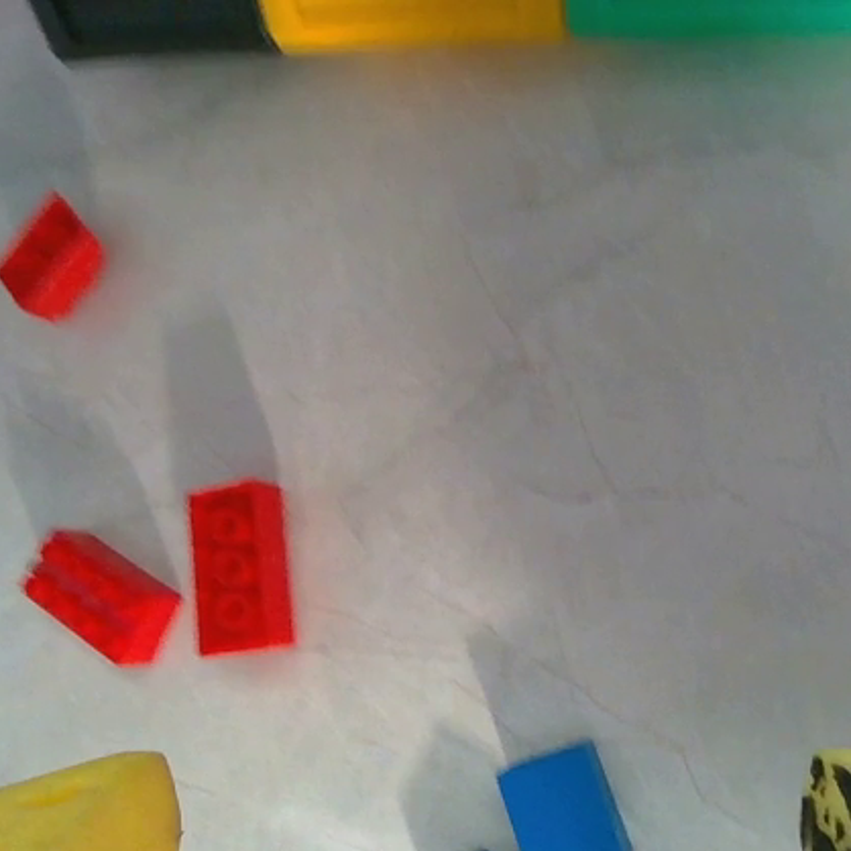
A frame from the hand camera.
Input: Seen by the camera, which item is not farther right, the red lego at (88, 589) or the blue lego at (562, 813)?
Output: the red lego
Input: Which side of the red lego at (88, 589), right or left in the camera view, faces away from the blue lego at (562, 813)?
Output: left
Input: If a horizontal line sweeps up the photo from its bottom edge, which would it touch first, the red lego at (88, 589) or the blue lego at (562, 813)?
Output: the blue lego
